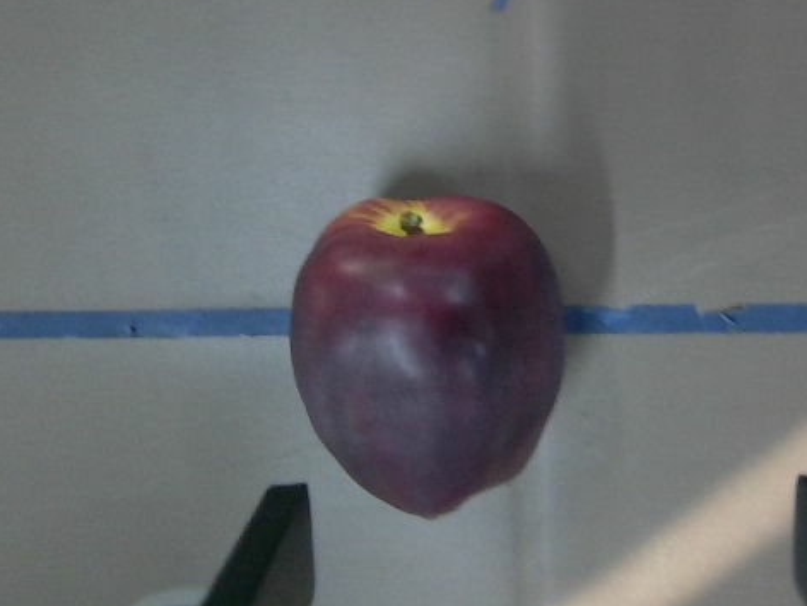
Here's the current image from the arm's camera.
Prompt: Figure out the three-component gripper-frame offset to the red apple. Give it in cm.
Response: Left 2.7 centimetres, then up 2.2 centimetres, then forward 4.3 centimetres

